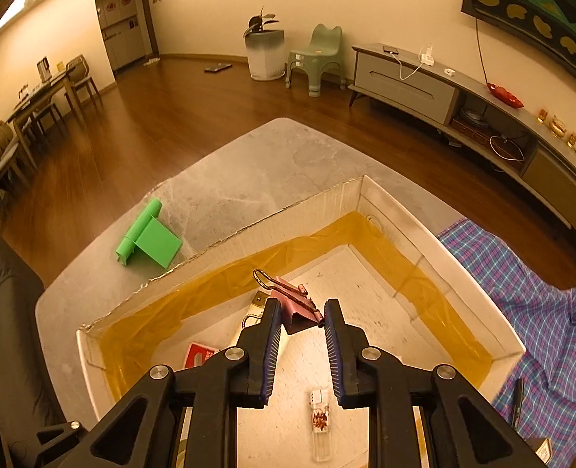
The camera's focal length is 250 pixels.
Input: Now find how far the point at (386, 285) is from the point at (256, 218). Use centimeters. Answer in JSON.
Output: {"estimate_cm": 20.3}
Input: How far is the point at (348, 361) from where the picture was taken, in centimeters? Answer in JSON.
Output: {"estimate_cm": 7.6}
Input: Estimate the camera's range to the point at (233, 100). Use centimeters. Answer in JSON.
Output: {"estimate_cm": 166.2}
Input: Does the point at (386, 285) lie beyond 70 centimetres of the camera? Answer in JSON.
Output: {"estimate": false}
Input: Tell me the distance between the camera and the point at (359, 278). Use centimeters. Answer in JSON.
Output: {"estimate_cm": 29.7}
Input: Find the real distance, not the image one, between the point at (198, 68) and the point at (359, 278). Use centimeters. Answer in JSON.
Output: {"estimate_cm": 317.2}
